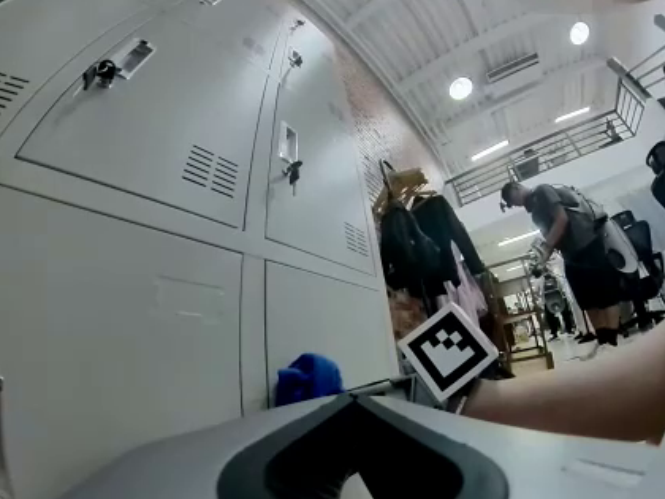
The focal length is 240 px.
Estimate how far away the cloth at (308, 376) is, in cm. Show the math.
Actual span ≈ 7.0 cm
Edges: (276, 383), (339, 370)
Span in pixels = √((339 − 276)² + (383 − 370)²) = 64 px
Distance from the camera = focal length × actual span / span in pixels = 240 × 7.0 / 64 = 26.2 cm
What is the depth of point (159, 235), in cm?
19.3
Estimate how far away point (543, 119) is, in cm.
321.0
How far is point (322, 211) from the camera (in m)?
0.414
